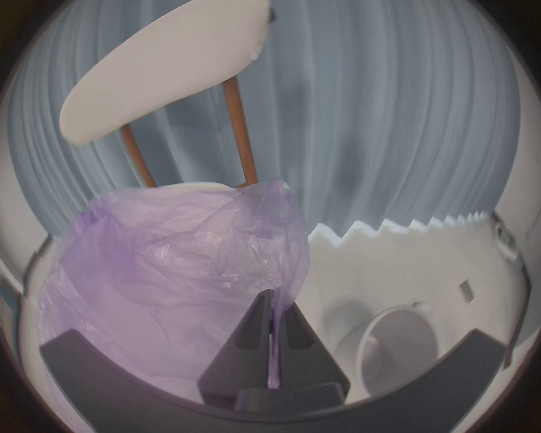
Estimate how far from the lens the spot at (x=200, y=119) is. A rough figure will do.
14 inches
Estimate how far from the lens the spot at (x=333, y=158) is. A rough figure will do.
18 inches
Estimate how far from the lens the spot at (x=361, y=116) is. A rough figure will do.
13 inches
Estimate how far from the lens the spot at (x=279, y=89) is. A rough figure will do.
12 inches
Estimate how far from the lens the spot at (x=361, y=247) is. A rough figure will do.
25 inches
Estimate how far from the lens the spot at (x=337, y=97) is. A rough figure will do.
13 inches
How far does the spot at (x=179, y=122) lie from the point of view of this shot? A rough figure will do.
13 inches
